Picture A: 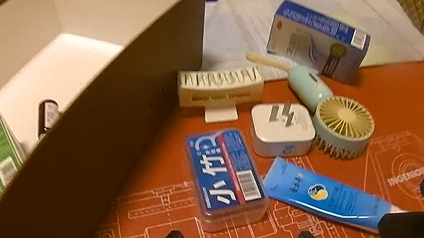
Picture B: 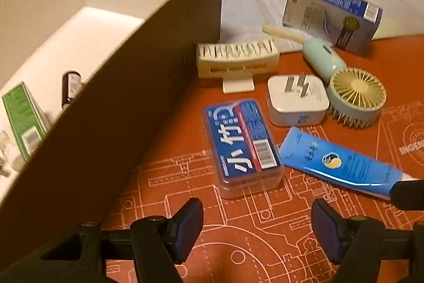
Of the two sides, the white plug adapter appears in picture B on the right.
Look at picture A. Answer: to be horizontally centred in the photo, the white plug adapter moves left.
